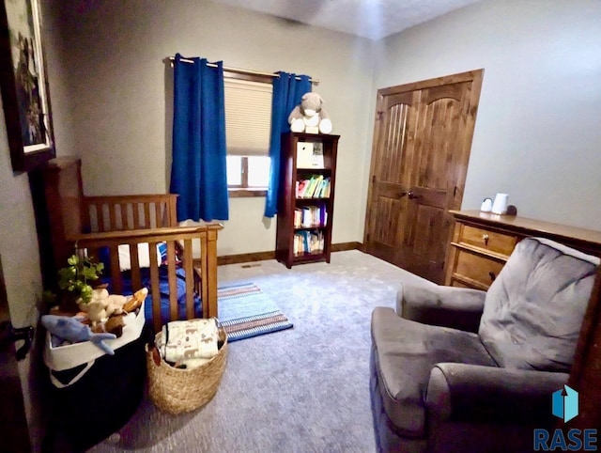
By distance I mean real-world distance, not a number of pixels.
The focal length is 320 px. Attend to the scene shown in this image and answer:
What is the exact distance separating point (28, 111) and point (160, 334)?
3.62ft

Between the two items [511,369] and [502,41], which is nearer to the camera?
[511,369]

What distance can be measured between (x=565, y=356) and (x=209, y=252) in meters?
1.60

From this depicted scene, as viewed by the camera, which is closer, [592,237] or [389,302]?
[592,237]

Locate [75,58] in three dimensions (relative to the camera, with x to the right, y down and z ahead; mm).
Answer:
(-1810, -1349, 2545)

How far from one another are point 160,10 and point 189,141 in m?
1.10

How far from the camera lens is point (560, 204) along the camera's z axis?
2.27 m

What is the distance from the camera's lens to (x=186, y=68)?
2.84 metres

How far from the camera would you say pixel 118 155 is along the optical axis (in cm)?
284

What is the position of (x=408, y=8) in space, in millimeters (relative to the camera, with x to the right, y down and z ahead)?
(993, -1991, 2896)

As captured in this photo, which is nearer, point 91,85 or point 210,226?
point 210,226

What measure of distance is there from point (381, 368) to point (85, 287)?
1.30 metres

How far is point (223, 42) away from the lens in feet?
9.89

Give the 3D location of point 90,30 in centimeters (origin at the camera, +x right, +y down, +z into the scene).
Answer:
(-170, -159, 256)

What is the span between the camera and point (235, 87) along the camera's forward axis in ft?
10.2

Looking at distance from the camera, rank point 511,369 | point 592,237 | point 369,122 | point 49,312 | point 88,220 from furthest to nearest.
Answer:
point 369,122 → point 88,220 → point 592,237 → point 49,312 → point 511,369

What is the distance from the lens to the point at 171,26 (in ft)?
9.17

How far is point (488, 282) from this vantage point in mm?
2211

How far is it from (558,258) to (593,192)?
1265mm

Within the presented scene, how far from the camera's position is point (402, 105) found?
343 centimetres

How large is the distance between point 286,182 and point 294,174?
17 cm

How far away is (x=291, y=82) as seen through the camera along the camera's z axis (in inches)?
129

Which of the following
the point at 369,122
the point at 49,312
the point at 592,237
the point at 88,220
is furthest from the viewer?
the point at 369,122
